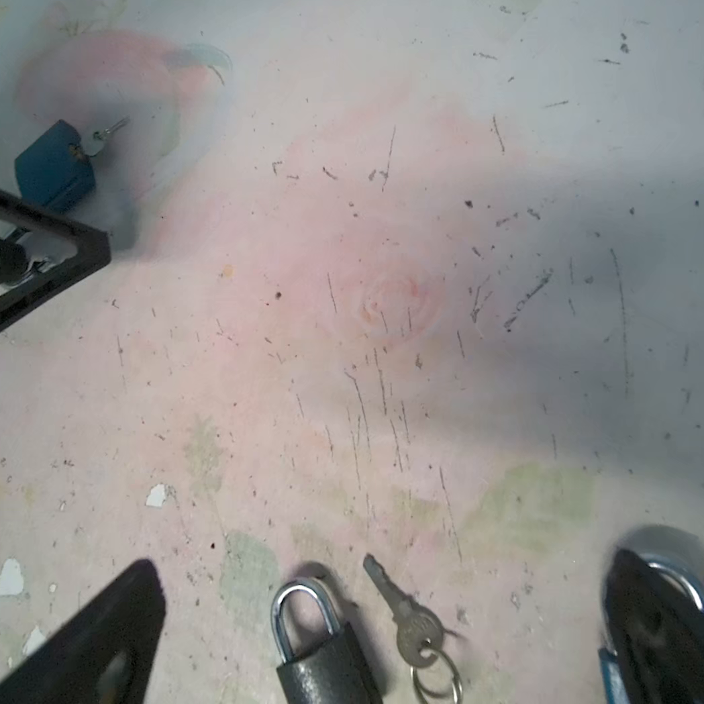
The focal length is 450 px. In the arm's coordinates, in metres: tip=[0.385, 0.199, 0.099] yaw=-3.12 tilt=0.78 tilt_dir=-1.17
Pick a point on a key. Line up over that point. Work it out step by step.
Key: pixel (421, 632)
Going straight down, the gripper lands at: (449, 518)
Gap right in the image ≈ -0.012 m
Gap up in the image ≈ -0.037 m
Image right, in the arm's axes = (cos(yaw), sin(yaw)) = (cos(-3.12), sin(-3.12)) = (-1.000, -0.022)
Image up, in the arm's axes = (-sin(yaw), cos(yaw)) = (0.022, -1.000)
Move = gap right × image right + gap up × image up = -0.012 × (-1.000, -0.022) + (-0.037) × (0.022, -1.000) = (0.011, 0.037) m
Target = tip + move = (0.385, 0.199) + (0.011, 0.037) = (0.396, 0.236) m
Length of the move = √(0.011² + 0.037²) = 0.039 m
Lined up to begin with (within 0.02 m)? 0.039 ≥ 0.02, so no
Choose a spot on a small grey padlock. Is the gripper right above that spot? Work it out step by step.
Small grey padlock: pixel (323, 674)
Going straight down, the gripper lands at: (449, 518)
Gap right in the image ≈ -0.046 m
Gap up in the image ≈ -0.050 m
Image right, in the arm's axes = (cos(yaw), sin(yaw)) = (cos(-3.12), sin(-3.12)) = (-1.000, -0.022)
Image up, in the arm's axes = (-sin(yaw), cos(yaw)) = (0.022, -1.000)
Move = gap right × image right + gap up × image up = -0.046 × (-1.000, -0.022) + (-0.050) × (0.022, -1.000) = (0.045, 0.051) m
Target = tip + move = (0.385, 0.199) + (0.045, 0.051) = (0.430, 0.250) m
Length of the move = √(0.045² + 0.051²) = 0.068 m
Lined up (within 0.02 m)? 0.068 ≥ 0.02, so no
